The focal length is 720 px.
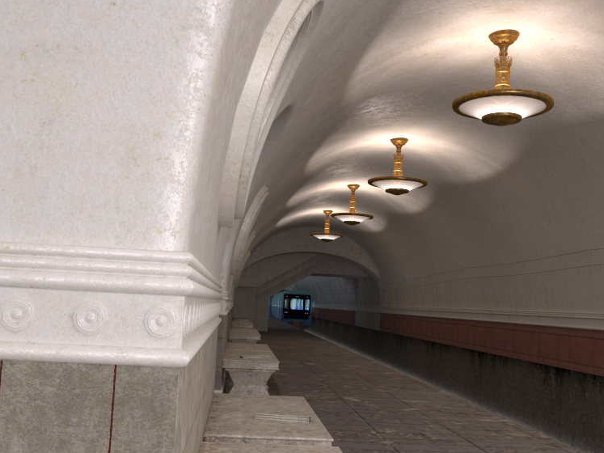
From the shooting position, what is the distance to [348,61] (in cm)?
665

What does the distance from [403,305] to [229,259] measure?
1662 cm

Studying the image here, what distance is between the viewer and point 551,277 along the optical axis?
489 inches

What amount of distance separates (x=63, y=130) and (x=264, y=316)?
2709 cm

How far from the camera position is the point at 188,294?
1.63 meters

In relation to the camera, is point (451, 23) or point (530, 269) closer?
point (451, 23)

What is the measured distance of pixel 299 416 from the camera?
12.4 ft

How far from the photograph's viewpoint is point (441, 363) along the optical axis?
19.3 metres

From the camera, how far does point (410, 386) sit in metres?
10.6

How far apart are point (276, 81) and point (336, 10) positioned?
1.08m

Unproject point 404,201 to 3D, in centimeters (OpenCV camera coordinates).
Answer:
(247, -61, 1730)

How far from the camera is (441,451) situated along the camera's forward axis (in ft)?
18.9

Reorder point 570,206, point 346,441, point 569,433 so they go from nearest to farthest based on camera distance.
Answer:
point 346,441 → point 570,206 → point 569,433

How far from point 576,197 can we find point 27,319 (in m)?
10.1

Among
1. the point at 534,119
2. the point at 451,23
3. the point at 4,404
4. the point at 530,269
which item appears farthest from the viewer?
the point at 530,269

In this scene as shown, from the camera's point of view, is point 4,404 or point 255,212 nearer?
point 4,404

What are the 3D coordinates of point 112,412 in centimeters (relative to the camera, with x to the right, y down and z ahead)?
(-42, 42, 160)

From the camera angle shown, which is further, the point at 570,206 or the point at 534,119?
the point at 570,206

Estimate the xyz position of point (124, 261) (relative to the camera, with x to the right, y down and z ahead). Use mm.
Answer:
(-404, 80, 1633)

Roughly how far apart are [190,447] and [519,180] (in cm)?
1041

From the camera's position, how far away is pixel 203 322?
2499 mm

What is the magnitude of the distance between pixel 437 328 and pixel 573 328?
7992mm

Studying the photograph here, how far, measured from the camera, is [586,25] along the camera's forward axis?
7008 millimetres
